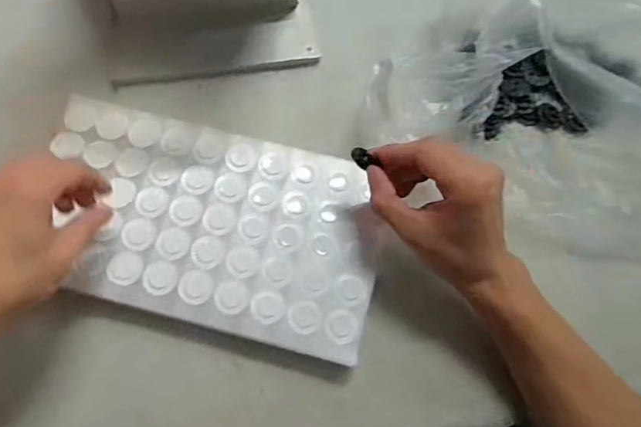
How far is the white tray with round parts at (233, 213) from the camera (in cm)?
44.1
